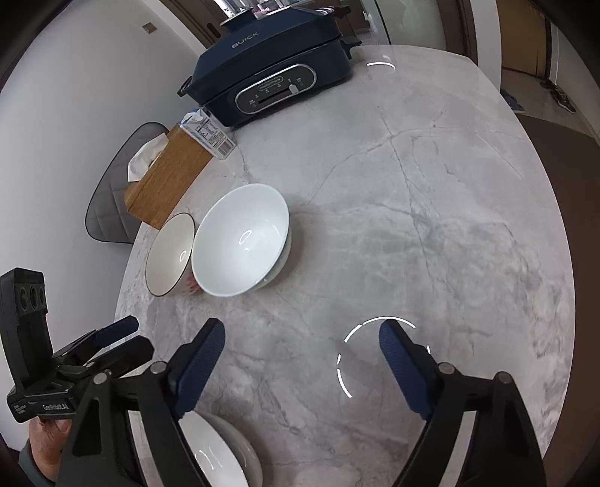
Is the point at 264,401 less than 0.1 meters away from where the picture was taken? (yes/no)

No

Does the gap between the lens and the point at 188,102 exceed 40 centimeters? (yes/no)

Yes

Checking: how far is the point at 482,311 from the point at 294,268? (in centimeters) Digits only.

18.6

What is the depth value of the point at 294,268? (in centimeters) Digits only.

23.6

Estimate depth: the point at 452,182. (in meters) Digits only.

0.189

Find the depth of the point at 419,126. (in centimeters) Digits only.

22.8

